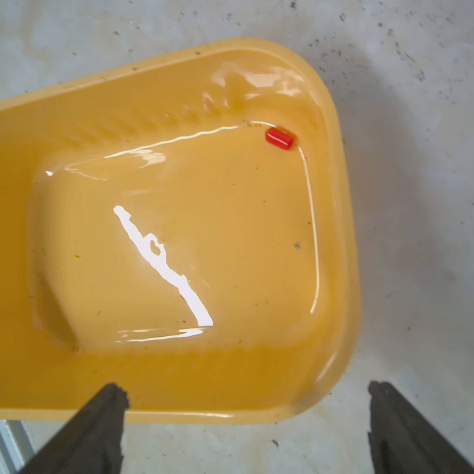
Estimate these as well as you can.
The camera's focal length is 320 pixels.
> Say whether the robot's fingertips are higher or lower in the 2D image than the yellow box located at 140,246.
lower
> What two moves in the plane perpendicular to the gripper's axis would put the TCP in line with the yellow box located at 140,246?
left by 7.9 cm, down by 3.7 cm
